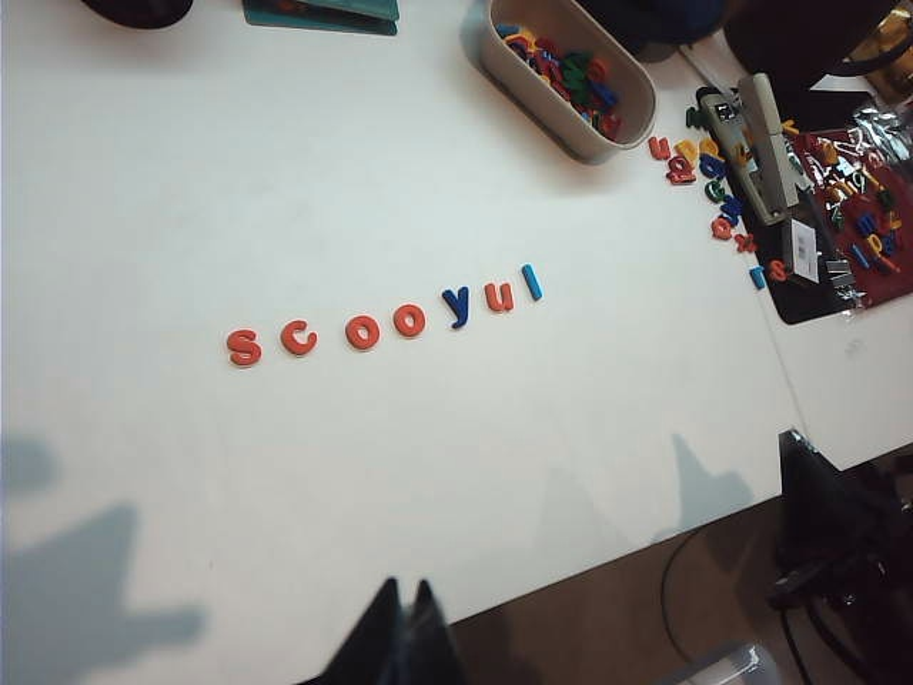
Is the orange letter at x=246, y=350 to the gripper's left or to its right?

left

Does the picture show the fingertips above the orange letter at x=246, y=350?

no

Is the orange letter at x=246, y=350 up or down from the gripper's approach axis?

down

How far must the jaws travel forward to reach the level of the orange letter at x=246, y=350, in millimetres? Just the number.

314

